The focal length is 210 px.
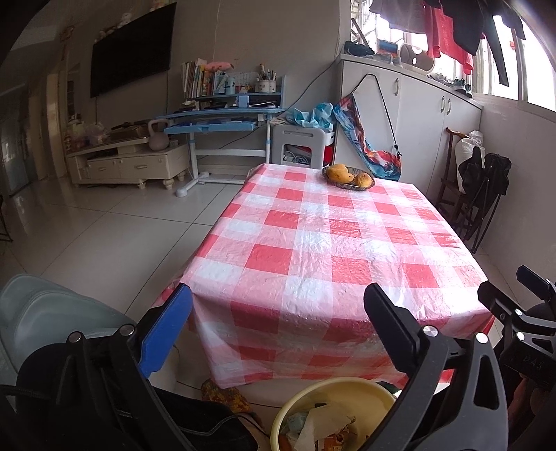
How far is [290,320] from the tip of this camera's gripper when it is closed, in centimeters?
10.8

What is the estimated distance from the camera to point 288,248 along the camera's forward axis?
0.30m

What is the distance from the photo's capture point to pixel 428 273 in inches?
10.08

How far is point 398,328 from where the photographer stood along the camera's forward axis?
0.234 ft

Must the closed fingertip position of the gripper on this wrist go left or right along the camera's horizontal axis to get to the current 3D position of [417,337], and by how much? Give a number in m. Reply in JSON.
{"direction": "right", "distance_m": 0.055}

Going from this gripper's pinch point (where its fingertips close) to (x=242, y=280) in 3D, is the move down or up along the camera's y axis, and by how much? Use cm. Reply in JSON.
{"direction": "down", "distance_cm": 2.9}

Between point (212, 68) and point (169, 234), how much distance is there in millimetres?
1184

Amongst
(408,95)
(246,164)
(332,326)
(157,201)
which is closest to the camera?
(332,326)

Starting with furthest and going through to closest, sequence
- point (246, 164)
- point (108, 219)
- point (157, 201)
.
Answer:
point (246, 164) → point (157, 201) → point (108, 219)

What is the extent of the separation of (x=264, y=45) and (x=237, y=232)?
1529 mm

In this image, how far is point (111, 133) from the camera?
4.641 feet

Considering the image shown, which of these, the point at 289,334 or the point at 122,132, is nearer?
the point at 289,334

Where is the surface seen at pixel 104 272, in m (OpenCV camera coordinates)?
(-0.793, 0.215, 0.733)

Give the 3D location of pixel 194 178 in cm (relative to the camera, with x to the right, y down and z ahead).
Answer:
(-62.4, -36.2, 152.6)

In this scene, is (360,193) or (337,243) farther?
(360,193)

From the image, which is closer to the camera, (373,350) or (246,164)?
(373,350)

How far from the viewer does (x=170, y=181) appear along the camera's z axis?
142.9 cm

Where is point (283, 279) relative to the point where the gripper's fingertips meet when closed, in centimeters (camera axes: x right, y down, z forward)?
(0.8, 3.0, 11.8)

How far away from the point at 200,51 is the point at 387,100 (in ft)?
4.62

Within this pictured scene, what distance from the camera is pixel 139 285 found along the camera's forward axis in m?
0.71

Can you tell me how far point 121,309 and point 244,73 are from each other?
1597 millimetres

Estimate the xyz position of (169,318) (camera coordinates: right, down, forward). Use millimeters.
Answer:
(-49, 42, 82)

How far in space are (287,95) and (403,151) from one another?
0.90 meters

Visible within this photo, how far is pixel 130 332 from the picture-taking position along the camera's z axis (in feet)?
0.21

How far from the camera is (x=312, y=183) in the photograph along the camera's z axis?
1.695 feet

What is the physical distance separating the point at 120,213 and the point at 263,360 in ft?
4.47

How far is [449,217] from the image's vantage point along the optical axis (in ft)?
3.73
